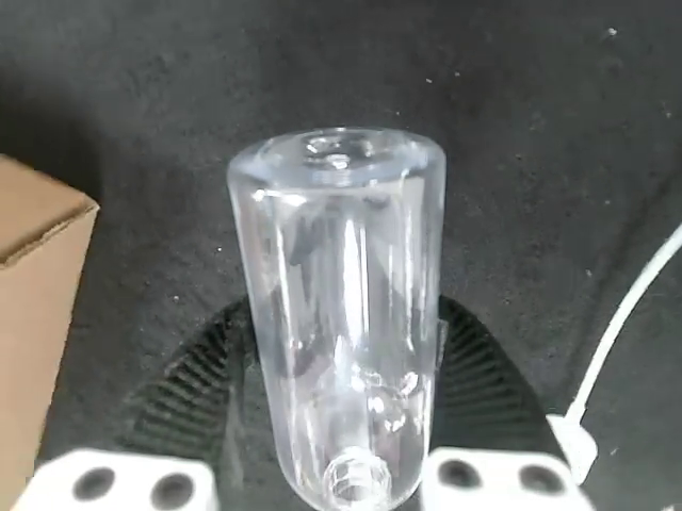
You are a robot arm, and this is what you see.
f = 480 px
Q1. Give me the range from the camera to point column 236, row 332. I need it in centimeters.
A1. 11.5

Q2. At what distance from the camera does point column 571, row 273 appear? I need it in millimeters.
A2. 157

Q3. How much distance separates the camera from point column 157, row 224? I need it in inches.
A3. 6.5

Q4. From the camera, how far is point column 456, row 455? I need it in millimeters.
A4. 79

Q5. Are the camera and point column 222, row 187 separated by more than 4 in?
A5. yes

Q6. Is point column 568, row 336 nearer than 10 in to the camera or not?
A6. yes

